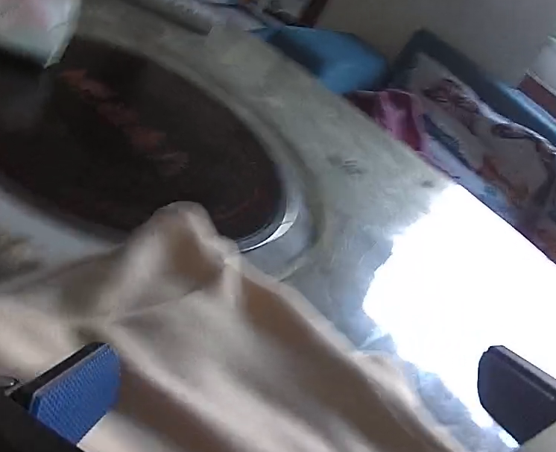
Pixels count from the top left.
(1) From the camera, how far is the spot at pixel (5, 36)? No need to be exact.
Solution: Around 30 cm.
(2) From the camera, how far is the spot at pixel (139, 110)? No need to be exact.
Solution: Around 35 cm.
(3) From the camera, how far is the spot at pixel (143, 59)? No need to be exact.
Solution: Around 42 cm.
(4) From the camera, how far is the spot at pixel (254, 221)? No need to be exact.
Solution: Around 32 cm.
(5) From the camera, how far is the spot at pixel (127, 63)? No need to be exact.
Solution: Around 40 cm.
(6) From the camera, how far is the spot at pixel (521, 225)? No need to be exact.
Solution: Around 169 cm.
